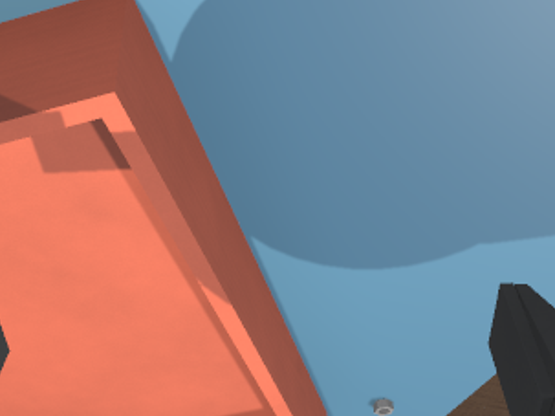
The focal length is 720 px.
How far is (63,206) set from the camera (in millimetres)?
264

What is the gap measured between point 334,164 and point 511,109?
6.4 centimetres

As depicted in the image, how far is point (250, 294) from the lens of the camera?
27.1 cm

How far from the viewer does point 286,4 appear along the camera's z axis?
0.22 metres

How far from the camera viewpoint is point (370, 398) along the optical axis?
1.279 ft

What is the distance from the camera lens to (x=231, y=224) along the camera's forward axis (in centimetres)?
26.9

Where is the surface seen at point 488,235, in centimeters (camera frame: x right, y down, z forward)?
(8.7, 1.1, 29.8)

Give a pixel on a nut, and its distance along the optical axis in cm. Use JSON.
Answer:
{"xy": [383, 407], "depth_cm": 38.8}

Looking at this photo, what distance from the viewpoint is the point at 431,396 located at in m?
0.39

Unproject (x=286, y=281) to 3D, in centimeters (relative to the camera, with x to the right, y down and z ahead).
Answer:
(0.4, 3.2, 31.0)

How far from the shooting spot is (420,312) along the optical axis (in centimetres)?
33.4

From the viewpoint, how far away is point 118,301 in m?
0.31

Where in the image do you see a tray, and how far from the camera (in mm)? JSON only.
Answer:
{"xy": [66, 283], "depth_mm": 296}
